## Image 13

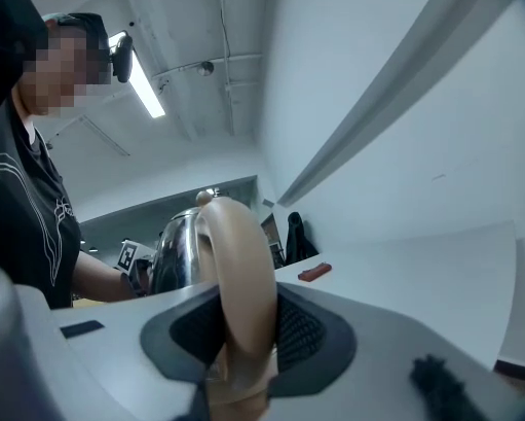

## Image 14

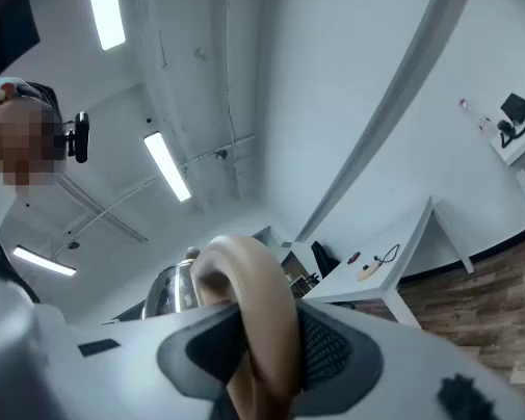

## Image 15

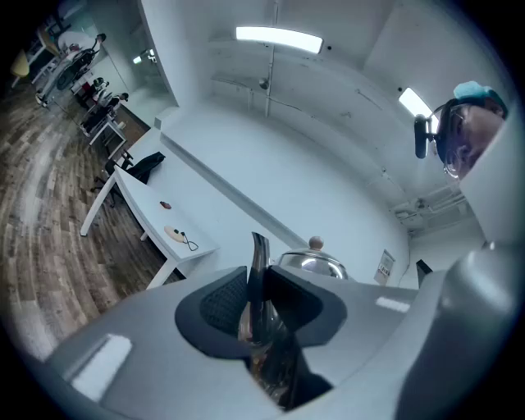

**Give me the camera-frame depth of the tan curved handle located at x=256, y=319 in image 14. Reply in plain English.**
The range from the camera to the tan curved handle located at x=256, y=319 in image 14 is 7 centimeters.

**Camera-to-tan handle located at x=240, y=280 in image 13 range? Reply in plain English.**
Seen from the camera, the tan handle located at x=240, y=280 in image 13 lies at a depth of 8 centimeters.

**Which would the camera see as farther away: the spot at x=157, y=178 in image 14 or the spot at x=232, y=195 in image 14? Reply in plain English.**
Looking at the spot at x=157, y=178 in image 14 and the spot at x=232, y=195 in image 14, the one further back is the spot at x=232, y=195 in image 14.

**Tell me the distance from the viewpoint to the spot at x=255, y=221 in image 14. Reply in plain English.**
The spot at x=255, y=221 in image 14 appears at a camera distance of 366 centimeters.

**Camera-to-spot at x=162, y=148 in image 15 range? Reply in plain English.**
The image puts the spot at x=162, y=148 in image 15 at a depth of 203 centimeters.

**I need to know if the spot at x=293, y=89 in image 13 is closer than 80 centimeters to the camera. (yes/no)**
no

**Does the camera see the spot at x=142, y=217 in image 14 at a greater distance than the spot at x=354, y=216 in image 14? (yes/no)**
yes

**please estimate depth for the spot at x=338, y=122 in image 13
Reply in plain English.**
Measured from the camera, the spot at x=338, y=122 in image 13 is 81 centimeters away.

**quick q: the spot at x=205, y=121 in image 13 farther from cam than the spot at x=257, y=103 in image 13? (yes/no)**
yes

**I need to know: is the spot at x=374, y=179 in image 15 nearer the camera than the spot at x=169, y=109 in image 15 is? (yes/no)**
yes

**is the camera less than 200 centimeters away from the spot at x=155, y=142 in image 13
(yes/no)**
no

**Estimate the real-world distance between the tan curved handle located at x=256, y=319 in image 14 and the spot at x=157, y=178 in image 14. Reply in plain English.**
A straight line from the tan curved handle located at x=256, y=319 in image 14 to the spot at x=157, y=178 in image 14 would be 270 centimeters long.

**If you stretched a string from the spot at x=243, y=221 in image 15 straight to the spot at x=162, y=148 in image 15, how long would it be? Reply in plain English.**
The spot at x=243, y=221 in image 15 and the spot at x=162, y=148 in image 15 sit about 233 centimeters from each other.

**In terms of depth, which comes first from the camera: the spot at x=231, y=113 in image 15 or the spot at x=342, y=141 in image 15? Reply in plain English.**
Between the spot at x=231, y=113 in image 15 and the spot at x=342, y=141 in image 15, the one more in the foreground is the spot at x=342, y=141 in image 15.

